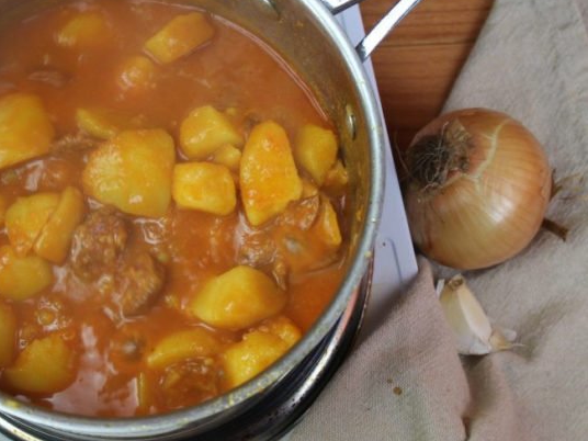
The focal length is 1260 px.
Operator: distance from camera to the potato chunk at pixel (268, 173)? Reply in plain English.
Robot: About 54.5 centimetres from the camera.
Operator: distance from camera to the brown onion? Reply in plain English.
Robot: About 58.3 centimetres from the camera.
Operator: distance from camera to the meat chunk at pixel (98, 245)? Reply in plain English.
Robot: About 54.3 centimetres from the camera.
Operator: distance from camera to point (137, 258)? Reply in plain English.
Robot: About 54.2 centimetres from the camera.
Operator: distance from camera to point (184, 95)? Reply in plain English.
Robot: About 57.9 centimetres from the camera.
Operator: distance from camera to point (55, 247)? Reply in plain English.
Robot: About 54.5 centimetres from the camera.
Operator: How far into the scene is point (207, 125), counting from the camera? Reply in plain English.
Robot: About 56.1 centimetres.
